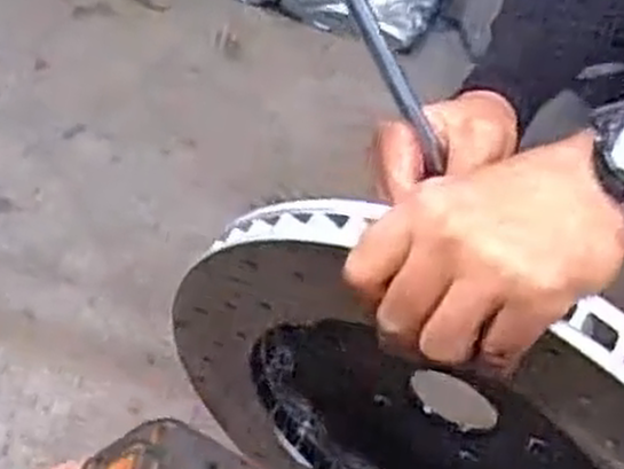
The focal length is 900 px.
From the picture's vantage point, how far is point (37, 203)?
0.91 metres

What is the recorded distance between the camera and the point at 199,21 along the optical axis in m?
1.08

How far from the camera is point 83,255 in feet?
2.88

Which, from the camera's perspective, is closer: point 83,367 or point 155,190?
point 83,367

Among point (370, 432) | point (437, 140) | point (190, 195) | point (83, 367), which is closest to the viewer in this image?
point (437, 140)

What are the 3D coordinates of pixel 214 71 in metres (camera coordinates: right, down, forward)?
(-0.111, -0.185, 1.034)

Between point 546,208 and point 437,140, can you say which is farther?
point 437,140

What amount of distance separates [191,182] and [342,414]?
1.206 feet

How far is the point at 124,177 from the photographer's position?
37.00 inches

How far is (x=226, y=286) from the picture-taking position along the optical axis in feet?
1.87

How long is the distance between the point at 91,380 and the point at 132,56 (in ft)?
1.35

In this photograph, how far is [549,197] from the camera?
1.327 ft

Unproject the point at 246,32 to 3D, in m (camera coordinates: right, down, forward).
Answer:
(-0.077, -0.237, 1.073)

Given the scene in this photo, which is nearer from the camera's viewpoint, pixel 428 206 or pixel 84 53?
pixel 428 206

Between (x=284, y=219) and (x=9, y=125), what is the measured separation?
58.0 cm

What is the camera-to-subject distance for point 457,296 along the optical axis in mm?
402

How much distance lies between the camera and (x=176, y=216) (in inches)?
35.99

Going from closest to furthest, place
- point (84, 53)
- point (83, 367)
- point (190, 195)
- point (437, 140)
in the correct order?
point (437, 140)
point (83, 367)
point (190, 195)
point (84, 53)

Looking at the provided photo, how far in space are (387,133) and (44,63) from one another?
597 millimetres

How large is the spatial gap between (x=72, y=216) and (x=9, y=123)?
150 millimetres

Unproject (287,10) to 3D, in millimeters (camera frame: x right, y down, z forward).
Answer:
(-29, -267, 1091)

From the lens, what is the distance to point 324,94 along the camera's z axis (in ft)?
3.32

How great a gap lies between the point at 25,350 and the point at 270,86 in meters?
0.41
